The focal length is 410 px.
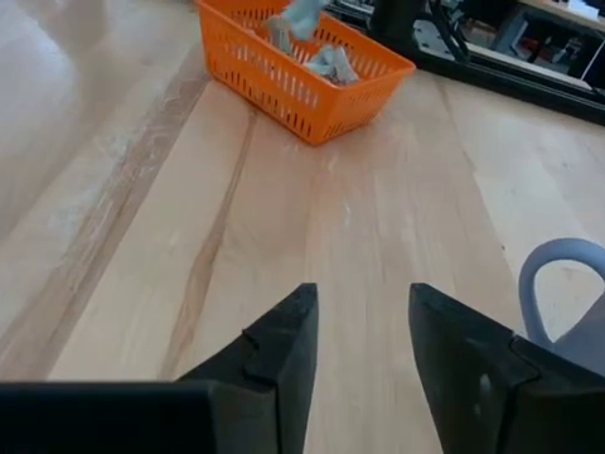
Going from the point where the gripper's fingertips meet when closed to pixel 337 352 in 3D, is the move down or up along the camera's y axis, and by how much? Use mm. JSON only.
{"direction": "down", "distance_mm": 39}

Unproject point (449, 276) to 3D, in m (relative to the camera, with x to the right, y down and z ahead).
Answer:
(0.090, 0.030, 0.245)

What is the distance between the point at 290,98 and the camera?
294 mm

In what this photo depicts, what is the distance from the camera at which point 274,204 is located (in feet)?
0.83

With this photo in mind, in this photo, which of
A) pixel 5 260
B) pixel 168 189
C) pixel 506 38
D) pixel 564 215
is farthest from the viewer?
pixel 506 38

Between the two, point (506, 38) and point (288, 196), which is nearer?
point (288, 196)

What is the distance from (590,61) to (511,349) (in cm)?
274.7

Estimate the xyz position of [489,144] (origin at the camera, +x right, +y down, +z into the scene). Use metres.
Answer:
(0.186, -0.082, 0.397)

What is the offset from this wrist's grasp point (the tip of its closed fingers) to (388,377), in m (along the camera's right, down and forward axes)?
(0.024, 0.050, 0.078)

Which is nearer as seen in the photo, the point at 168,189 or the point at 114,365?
the point at 114,365

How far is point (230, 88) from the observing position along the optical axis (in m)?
0.34

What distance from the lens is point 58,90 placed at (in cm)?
28.1

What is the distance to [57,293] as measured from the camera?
0.583 ft

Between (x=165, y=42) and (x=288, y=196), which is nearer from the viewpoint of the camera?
(x=288, y=196)

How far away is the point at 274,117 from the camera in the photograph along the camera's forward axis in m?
0.33

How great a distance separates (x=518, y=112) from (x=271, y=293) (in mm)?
428

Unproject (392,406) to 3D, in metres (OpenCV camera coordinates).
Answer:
(0.040, 0.079, 0.177)

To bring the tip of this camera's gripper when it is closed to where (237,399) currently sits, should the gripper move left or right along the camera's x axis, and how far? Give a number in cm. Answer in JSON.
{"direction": "left", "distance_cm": 2.2}

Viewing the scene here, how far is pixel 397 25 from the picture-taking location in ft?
1.53

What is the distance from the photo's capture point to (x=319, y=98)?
279 millimetres

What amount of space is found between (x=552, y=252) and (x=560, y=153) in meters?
0.33

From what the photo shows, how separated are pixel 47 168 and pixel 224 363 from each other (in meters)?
0.21

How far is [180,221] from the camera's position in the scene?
224 millimetres

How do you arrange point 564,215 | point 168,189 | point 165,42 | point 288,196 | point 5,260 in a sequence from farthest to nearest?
point 165,42 → point 564,215 → point 288,196 → point 168,189 → point 5,260

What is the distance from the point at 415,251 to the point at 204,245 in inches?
5.04

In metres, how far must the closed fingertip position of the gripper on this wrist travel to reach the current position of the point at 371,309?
0.11

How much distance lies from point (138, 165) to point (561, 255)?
225 mm
